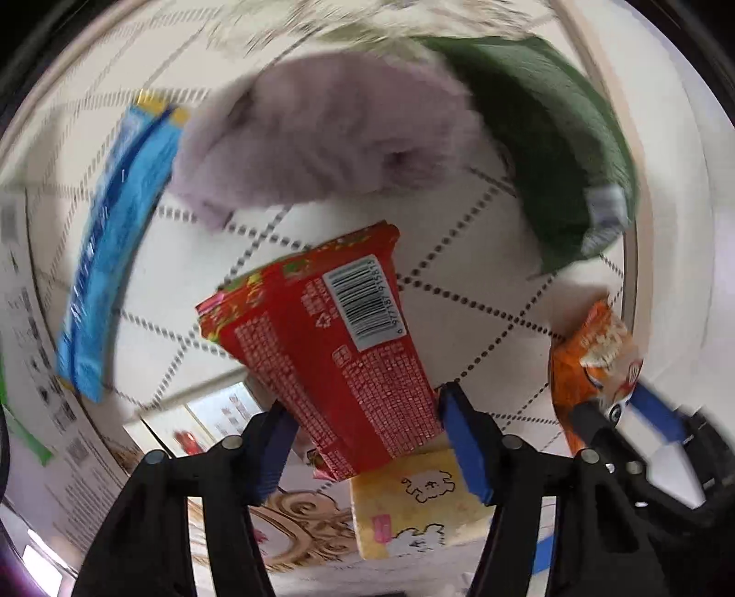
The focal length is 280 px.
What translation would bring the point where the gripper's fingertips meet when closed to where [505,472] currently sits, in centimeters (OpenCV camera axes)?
(3.6, 0.8, -7.1)

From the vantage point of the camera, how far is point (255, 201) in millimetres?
79

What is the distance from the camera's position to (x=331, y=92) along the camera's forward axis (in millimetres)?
64

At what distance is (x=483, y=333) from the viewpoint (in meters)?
0.115

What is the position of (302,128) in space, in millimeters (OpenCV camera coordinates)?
(-20, -54, 69)

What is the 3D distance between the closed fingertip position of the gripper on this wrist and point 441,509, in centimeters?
8.3

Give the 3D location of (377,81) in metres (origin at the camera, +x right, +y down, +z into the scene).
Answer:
(0.002, -0.070, 0.064)

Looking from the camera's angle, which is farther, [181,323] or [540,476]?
[181,323]

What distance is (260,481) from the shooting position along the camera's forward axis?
6.0cm

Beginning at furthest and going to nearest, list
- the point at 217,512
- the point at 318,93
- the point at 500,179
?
the point at 500,179 > the point at 318,93 > the point at 217,512

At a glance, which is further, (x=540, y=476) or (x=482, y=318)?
(x=482, y=318)

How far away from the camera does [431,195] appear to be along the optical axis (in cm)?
9.5

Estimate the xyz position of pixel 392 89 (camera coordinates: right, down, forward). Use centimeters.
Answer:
(0.6, -6.8, 6.5)

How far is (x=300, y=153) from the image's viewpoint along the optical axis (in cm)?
7.2

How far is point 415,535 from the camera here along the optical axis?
0.119 m

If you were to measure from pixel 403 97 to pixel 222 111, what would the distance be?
0.056 metres

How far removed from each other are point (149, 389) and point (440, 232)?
16.5cm

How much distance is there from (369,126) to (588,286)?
0.129 m

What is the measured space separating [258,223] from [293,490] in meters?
0.171

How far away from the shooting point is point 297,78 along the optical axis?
61 mm

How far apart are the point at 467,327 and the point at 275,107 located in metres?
0.108

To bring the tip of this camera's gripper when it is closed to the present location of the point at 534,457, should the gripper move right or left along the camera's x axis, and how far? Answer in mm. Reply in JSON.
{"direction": "right", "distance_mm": 46}

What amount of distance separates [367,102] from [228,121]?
44 millimetres

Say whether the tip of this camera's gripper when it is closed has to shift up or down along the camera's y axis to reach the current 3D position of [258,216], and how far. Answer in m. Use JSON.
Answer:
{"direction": "up", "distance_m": 0.070}

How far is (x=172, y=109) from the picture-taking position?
0.206ft

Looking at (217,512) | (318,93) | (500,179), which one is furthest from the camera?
(500,179)

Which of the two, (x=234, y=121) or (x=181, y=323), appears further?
(x=181, y=323)
